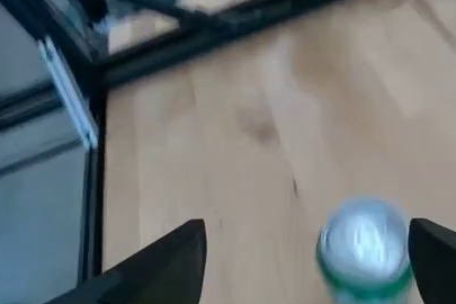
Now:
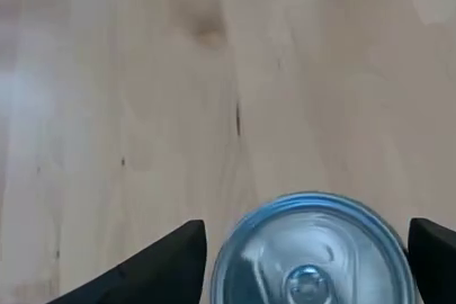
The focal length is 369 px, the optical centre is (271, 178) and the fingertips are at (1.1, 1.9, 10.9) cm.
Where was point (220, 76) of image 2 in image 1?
[278, 162]
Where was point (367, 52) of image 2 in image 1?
[373, 137]
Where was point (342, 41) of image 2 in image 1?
[356, 132]
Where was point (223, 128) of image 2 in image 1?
[285, 195]
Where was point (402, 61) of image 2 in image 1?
[396, 140]
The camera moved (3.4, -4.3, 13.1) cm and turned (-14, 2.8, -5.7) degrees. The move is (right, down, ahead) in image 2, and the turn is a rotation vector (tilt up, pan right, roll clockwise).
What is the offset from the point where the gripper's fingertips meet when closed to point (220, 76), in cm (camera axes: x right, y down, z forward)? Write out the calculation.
Match in image 1: (278, 162)
Lens distortion: small
Corrected for the turn = (278, 162) rotated by (14, -2.8, 5.7) degrees = (266, 69)
Shift in x = 266 - 220 = 46 px
Pixels from centre = 266 - 271 = -5 px
Depth = (focal length * move right - pixels from centre * move ahead) / shift = (369 * 3.4 - (-5) * 13.1) / 46 = (1254.6 - (-65.5)) / 46 = 1320.1 / 46 = 28.7 cm
Right of the camera = (x - centre x) * depth / focal length = (220 - 271) * 28.7 / 369 = -4.0 cm
Down from the camera = (y - centre y) * depth / focal length = (76 - 178) * 28.7 / 369 = -7.9 cm
Offset = (right, down, depth) - fingertips = (-4.0, -7.9, 28.7) - (1.1, 1.9, 10.9) = (-5.1, -9.8, 17.8) cm
Is that point where the fingertips would close? no
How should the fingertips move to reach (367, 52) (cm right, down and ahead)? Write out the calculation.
Match in image 1: (373, 137)
Lens distortion: small
Corrected for the turn = (373, 137) rotated by (14, -2.8, 5.7) degrees = (367, 53)
Shift in y = 53 - 52 = 1 px, too small to triangulate
Estimated depth: about 26.3 cm
Right of the camera = (x - centre x) * depth / focal length = (367 - 271) * 26.3 / 369 = 6.8 cm
Down from the camera = (y - centre y) * depth / focal length = (52 - 178) * 26.3 / 369 = -9.0 cm
Offset = (right, down, depth) - fingertips = (6.8, -9.0, 26.3) - (1.1, 1.9, 10.9) = (5.7, -10.9, 15.4) cm
Is that point where the fingertips would close? no
